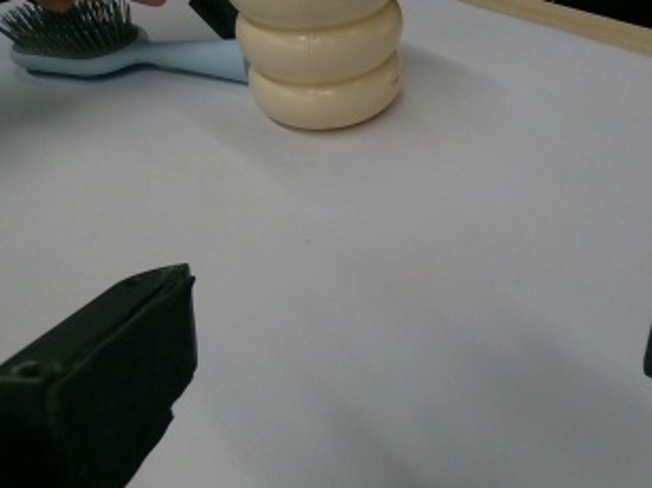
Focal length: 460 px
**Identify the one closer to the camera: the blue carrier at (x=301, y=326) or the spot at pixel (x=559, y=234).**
I can't tell, because I don't see any blue carrier.

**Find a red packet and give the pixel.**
I don't see any red packet in this image.

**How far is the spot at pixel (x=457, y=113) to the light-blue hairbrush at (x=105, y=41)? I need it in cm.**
It comes to 28.1 centimeters.

